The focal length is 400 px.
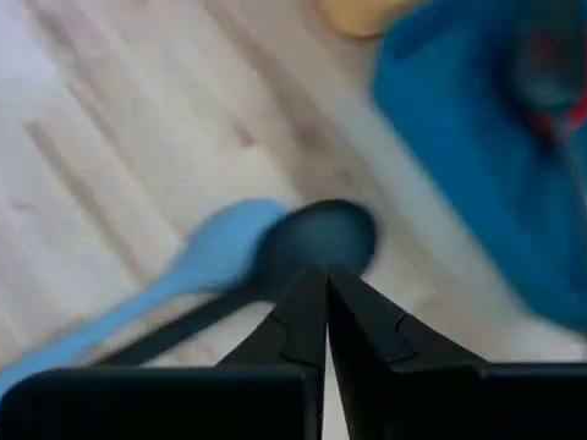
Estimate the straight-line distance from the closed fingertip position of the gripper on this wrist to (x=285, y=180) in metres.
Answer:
0.20

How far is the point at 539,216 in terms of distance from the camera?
0.32 m

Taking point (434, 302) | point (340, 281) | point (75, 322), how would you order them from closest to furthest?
point (340, 281)
point (75, 322)
point (434, 302)

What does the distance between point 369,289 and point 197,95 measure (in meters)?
0.26

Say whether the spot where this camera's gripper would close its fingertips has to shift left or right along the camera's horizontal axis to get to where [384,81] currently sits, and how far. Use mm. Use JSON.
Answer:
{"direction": "right", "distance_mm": 53}

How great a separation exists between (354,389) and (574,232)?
1.048 feet

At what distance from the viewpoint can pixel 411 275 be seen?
1.004 ft

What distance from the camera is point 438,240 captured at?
311 millimetres

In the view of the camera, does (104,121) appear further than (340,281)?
Yes

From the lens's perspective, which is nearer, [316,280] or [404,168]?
[316,280]

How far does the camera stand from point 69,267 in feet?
0.92

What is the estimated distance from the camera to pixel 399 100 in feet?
0.90

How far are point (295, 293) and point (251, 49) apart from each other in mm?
273

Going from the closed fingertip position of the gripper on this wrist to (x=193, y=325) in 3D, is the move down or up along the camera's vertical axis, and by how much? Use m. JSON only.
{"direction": "down", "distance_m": 0.055}

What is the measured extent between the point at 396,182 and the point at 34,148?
0.27m

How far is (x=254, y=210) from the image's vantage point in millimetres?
293

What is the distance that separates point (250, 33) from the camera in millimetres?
312

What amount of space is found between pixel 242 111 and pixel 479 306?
23.7 cm

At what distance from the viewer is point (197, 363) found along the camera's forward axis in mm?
284

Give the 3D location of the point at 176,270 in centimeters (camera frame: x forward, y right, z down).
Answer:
(28.3, -8.3, 3.6)

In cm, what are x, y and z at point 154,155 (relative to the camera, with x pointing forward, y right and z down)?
(29.5, -10.3, -4.8)

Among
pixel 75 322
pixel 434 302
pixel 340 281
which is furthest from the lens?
pixel 434 302

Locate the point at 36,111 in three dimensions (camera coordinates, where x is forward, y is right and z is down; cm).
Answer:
(29.0, -18.9, -7.9)

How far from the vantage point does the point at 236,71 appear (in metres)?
0.31

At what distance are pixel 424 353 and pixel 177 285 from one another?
242 millimetres

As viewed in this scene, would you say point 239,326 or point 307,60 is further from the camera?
point 307,60

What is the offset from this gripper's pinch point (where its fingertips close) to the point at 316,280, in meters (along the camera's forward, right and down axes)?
(-0.015, -0.005, -0.004)
